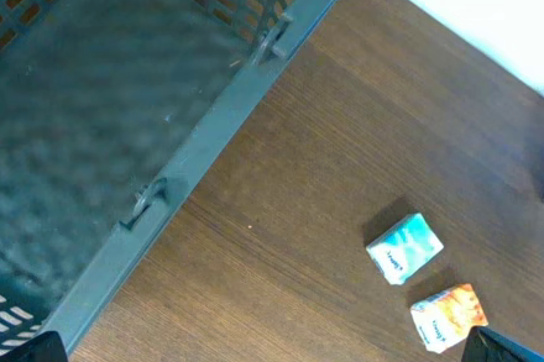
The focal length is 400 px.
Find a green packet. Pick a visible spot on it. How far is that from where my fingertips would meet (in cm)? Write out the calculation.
Where the fingertips would meet: pixel (264, 351), depth ≈ 9.5 cm
Green packet: pixel (408, 245), depth ≈ 46.1 cm
Ahead = object depth - fingertip depth = 46.1 - 9.5 = 36.6 cm
Right of the fingertips ≈ 16.1 cm
Down from the fingertips ≈ 0.8 cm
Straight-line distance = √(ahead² + right² + down²) = √(36.6² + 16.1² + 0.8²) = 40.0 cm
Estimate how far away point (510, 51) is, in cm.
54.2
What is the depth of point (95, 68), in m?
0.434
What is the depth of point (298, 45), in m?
0.202
